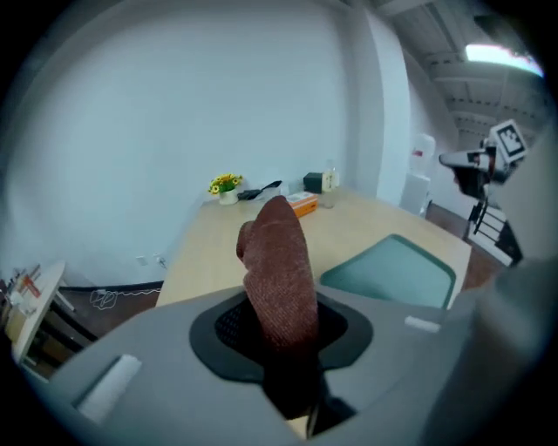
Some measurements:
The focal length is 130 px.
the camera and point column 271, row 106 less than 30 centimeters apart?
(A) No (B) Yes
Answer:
A
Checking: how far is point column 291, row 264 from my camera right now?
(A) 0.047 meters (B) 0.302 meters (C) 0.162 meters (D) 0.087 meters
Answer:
D
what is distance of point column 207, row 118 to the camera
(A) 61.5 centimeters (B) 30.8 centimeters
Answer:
A
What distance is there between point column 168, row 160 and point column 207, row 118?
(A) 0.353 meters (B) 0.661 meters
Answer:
A
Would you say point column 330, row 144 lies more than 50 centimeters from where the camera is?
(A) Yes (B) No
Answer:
A
